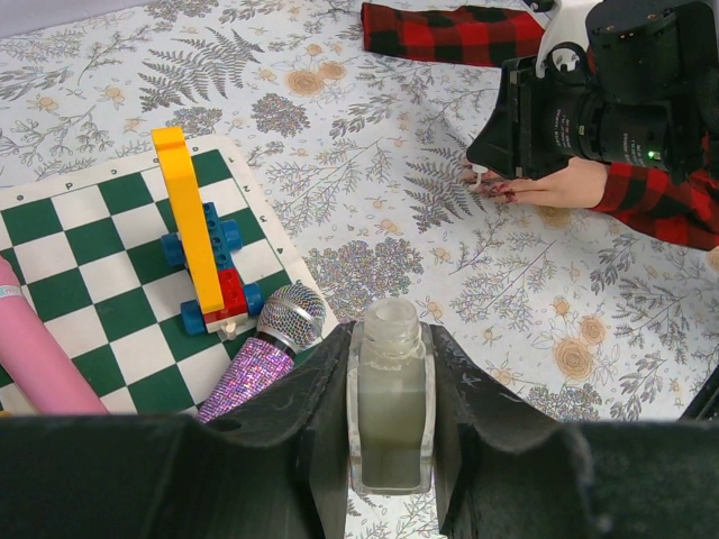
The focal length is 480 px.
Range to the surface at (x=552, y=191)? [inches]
19.6 in
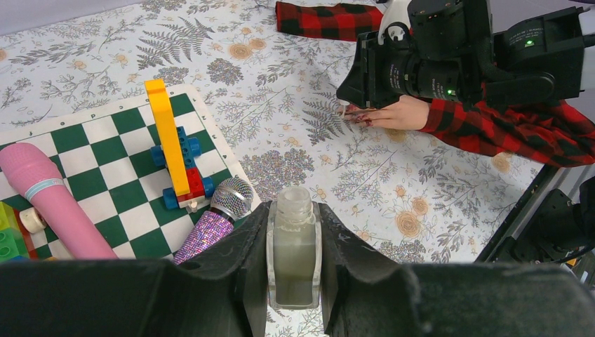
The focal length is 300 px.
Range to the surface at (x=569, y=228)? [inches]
18.2 in
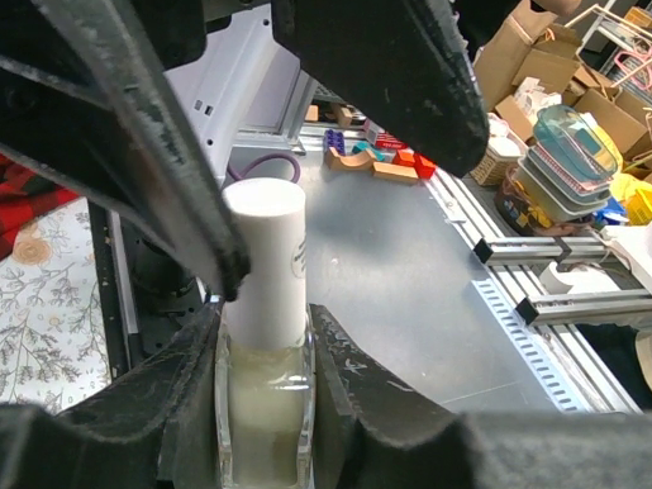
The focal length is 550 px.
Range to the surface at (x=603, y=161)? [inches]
98.2 in
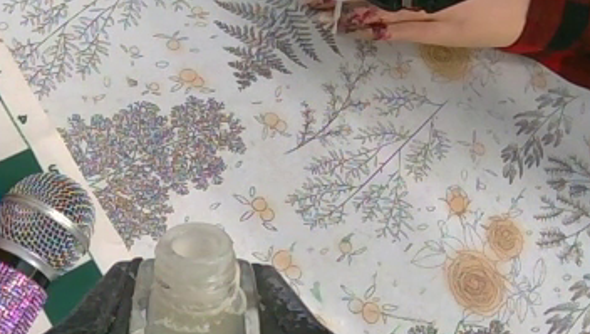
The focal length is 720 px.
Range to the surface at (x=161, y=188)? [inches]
16.5 in
